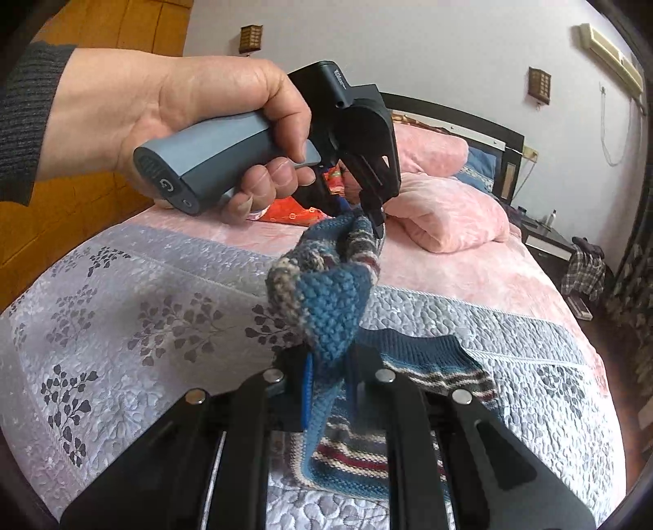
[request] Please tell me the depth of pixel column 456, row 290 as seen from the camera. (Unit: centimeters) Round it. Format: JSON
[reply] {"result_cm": 57}
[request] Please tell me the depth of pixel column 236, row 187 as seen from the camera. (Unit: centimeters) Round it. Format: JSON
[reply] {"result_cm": 13}
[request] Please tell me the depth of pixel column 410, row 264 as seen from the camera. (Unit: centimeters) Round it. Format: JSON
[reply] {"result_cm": 65}
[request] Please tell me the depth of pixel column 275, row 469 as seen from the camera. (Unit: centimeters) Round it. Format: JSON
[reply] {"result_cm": 21}
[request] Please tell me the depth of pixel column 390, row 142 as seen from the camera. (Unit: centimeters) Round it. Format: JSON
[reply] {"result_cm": 18}
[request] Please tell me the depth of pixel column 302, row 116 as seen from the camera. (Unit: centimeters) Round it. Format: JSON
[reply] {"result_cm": 13}
